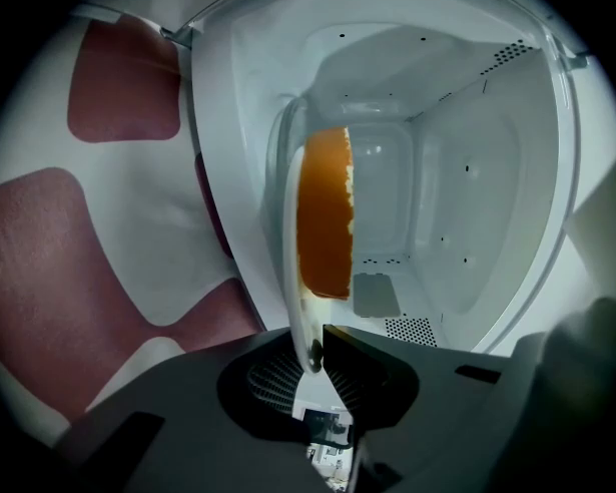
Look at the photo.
The scene depth at the white plate seen at (x=292, y=224) is 7 cm.
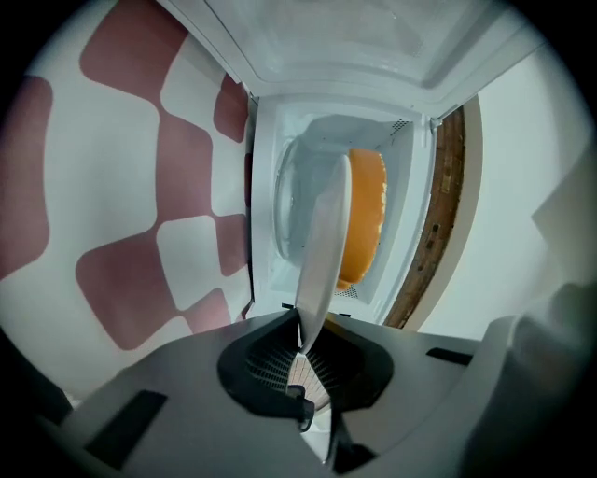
The scene depth at point (x=308, y=132) is 25 cm.
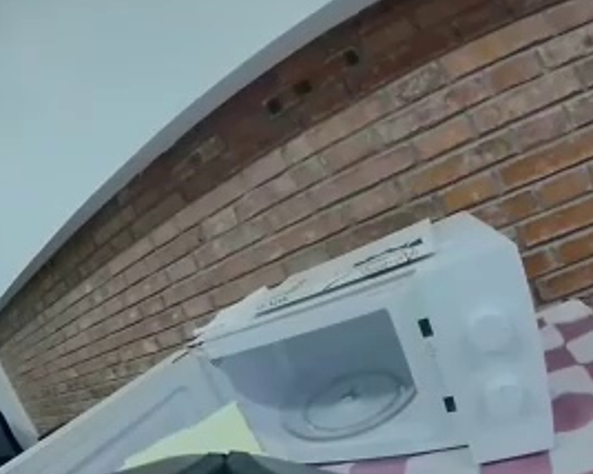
The scene depth at point (x=465, y=255) is 31 cm.
